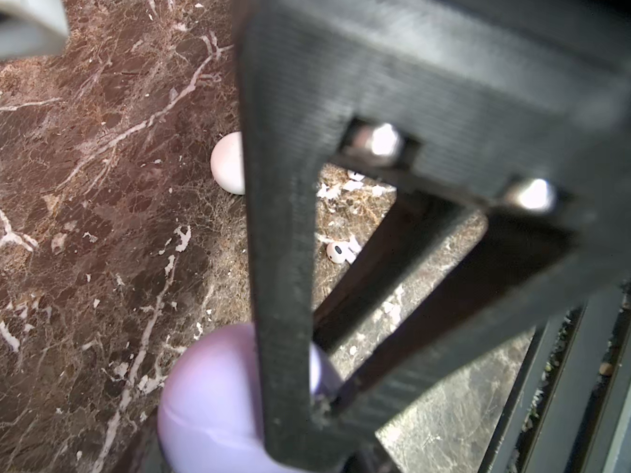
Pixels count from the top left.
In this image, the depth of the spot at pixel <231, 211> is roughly 251 mm.
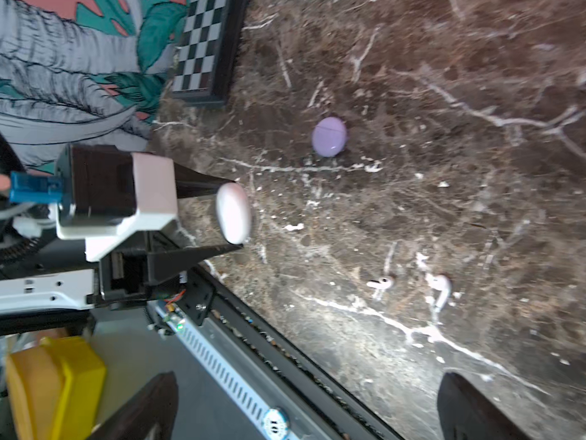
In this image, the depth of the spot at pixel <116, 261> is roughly 204 mm.
